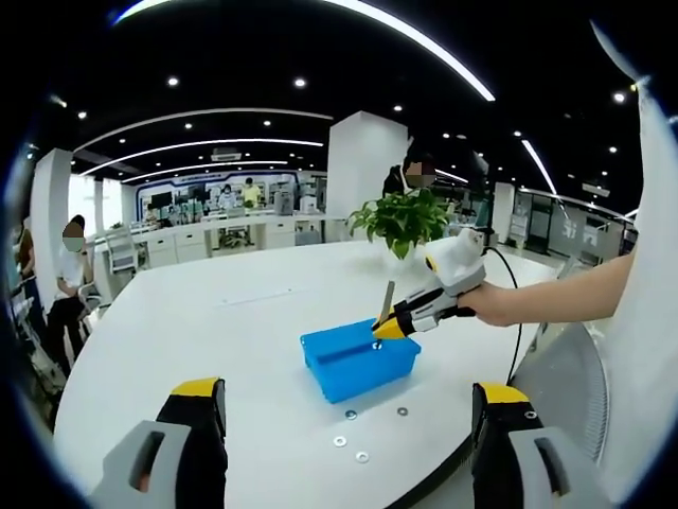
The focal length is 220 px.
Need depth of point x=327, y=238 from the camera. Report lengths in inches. 154.9 in
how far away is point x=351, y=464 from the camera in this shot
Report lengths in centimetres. 18.8 cm
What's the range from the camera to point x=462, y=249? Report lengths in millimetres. 242 mm
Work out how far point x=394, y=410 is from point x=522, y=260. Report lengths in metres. 1.546 m
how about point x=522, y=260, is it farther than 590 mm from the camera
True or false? True
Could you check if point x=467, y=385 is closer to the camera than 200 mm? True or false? False
